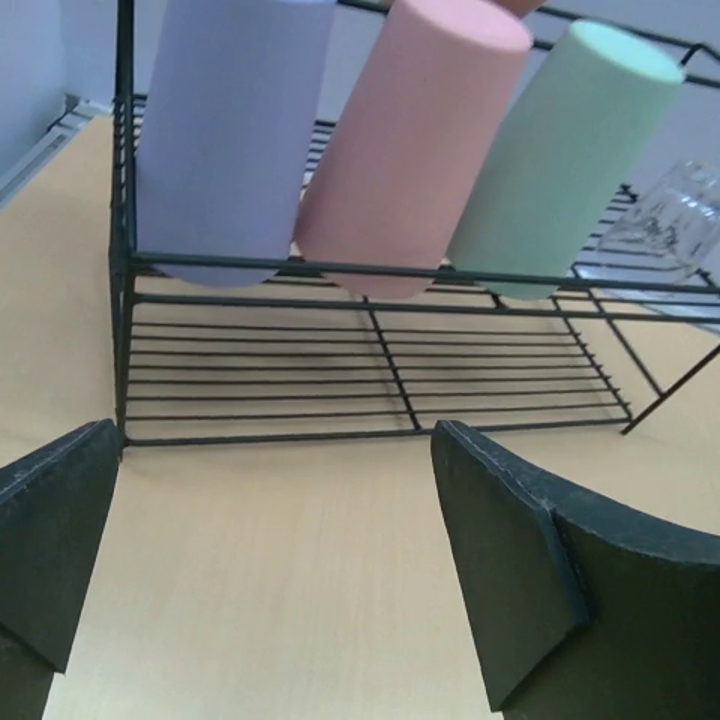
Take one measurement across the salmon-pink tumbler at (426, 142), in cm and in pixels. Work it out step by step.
Actual size ≈ 6.7 cm
Endpoints: (345, 107), (480, 166)
Apparent size = √((480 − 345)² + (166 − 107)²) = 147 px
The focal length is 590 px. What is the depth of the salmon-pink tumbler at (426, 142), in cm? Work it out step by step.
Distance from the camera = focal length × actual size / apparent size = 590 × 6.7 / 147 = 26.9 cm
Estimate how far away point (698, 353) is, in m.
0.62
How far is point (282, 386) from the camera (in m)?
0.44
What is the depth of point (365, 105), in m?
0.26
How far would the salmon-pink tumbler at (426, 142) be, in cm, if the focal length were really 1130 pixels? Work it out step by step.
Distance from the camera = focal length × actual size / apparent size = 1130 × 6.7 / 147 = 51.5 cm
